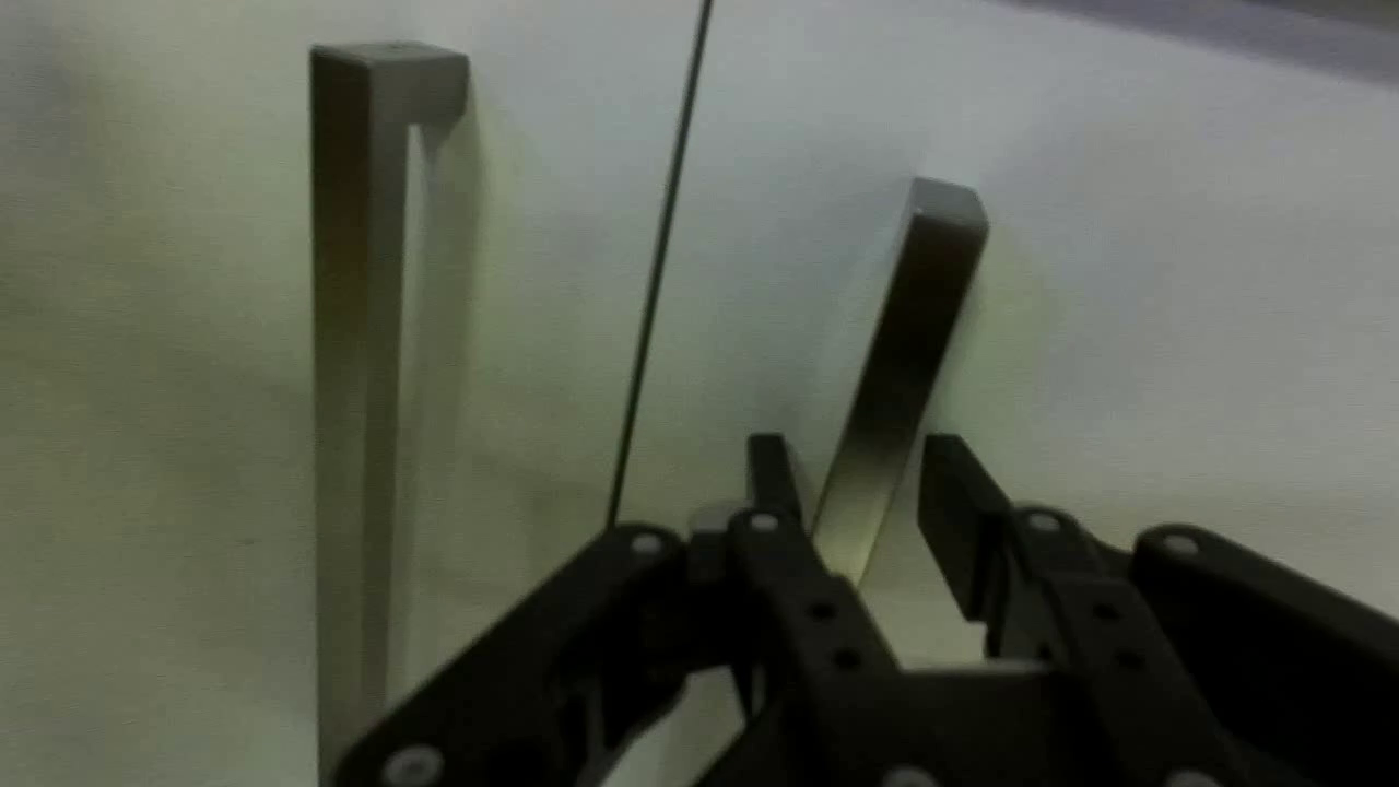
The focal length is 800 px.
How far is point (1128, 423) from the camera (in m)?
0.164
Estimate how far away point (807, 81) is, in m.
0.151
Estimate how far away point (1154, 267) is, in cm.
15.0
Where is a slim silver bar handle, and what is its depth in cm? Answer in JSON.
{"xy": [944, 225], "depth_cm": 12.8}
